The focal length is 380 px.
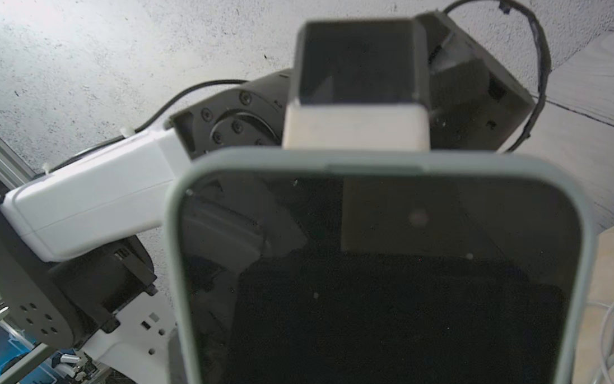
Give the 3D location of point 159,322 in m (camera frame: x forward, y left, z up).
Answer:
(0.339, 0.122, -0.106)

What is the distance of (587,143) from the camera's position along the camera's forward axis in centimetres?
50.4

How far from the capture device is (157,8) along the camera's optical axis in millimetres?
610

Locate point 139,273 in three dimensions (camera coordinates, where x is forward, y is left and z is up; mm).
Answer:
(332, 133, -64)

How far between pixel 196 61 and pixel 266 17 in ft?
0.398

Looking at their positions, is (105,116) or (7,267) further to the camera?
(105,116)

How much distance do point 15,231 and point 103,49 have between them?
1.361 ft

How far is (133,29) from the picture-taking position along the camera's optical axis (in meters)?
0.626

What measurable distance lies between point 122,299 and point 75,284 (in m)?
0.033

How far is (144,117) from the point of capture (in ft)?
2.170

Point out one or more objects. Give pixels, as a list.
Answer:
- upright phone (376, 356)

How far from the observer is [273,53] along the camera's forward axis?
0.591 metres

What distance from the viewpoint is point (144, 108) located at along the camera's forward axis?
0.658 metres

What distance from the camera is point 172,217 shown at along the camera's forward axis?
0.072 m

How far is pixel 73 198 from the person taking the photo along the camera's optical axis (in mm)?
279

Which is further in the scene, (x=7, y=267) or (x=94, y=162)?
(x=7, y=267)

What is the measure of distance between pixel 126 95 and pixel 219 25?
18.1 cm
